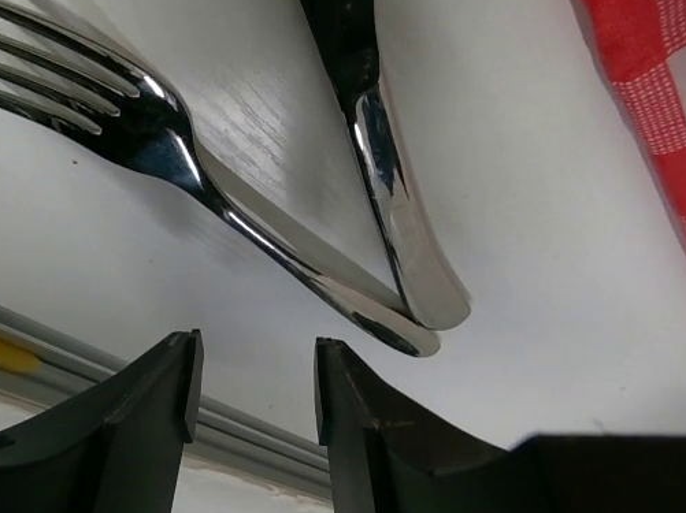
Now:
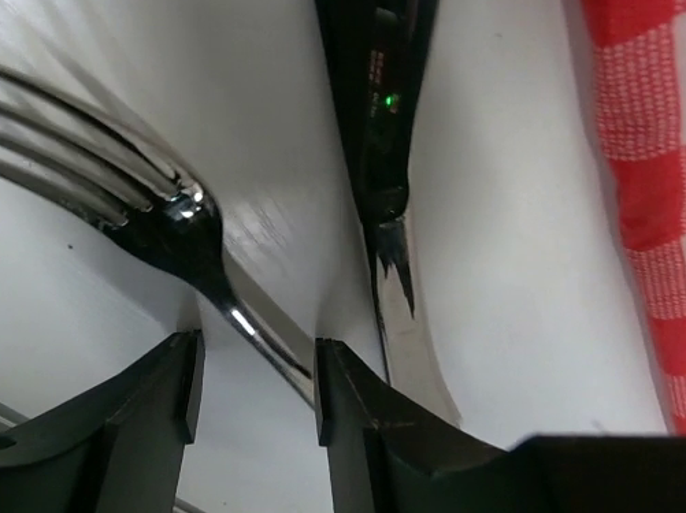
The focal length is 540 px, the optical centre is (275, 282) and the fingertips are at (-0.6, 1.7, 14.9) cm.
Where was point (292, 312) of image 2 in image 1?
[288, 203]
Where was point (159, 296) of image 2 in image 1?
[156, 202]
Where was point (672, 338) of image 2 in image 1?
[678, 174]
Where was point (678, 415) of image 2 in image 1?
out of view
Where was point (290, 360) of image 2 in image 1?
[293, 255]
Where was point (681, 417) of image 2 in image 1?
out of view
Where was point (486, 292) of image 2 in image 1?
[476, 153]
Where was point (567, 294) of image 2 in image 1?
[562, 144]
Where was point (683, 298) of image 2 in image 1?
[681, 127]
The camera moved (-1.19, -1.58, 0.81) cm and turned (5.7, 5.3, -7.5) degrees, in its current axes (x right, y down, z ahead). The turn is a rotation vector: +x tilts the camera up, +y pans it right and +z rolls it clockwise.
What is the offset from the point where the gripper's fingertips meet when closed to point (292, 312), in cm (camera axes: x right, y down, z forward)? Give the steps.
Match in image 1: (288, 203)
Lens distortion: small
Without the rotation = (288, 203) rotated by (-5.7, -5.3, 7.5) degrees = (245, 256)
Shift in y = 256 - 312 = -56 px
Pixels from centre = 256 - 282 = -26 px
Depth = (focal length * move down - pixels from centre * move ahead) / shift = (540 * (-1.58) - (-26) * 0.81) / (-56) = (-853.2 - (-21.06)) / (-56) = -832.14 / (-56) = 14.9 cm
Right of the camera = (x - centre x) * depth / focal length = (292 - 275) * 14.9 / 540 = 0.5 cm
Down from the camera = (y - centre y) * depth / focal length = (312 - 282) * 14.9 / 540 = 0.8 cm
From the fingertips = (right, down, depth) - fingertips = (0.5, 0.8, 14.9) - (-0.6, 1.7, 14.9) = (1.1, -0.9, 0.0) cm
Between the fingers? maybe
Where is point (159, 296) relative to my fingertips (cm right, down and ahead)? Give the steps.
Match in image 1: (156, 202)
Lens distortion: small
Without the rotation = (156, 202) rotated by (-5.7, -5.3, 7.5) degrees = (112, 237)
Shift in y = 237 - 296 = -59 px
Pixels from centre = 237 - 282 = -45 px
Depth = (focal length * move down - pixels from centre * move ahead) / shift = (540 * (-1.58) - (-45) * 0.81) / (-59) = (-853.2 - (-36.45)) / (-59) = -816.75 / (-59) = 13.8 cm
Right of the camera = (x - centre x) * depth / focal length = (159 - 275) * 13.8 / 540 = -3.0 cm
Down from the camera = (y - centre y) * depth / focal length = (296 - 282) * 13.8 / 540 = 0.4 cm
From the fingertips = (right, down, depth) - fingertips = (-3.0, 0.4, 13.8) - (-0.6, 1.7, 14.9) = (-2.4, -1.3, -1.1) cm
Between the fingers? maybe
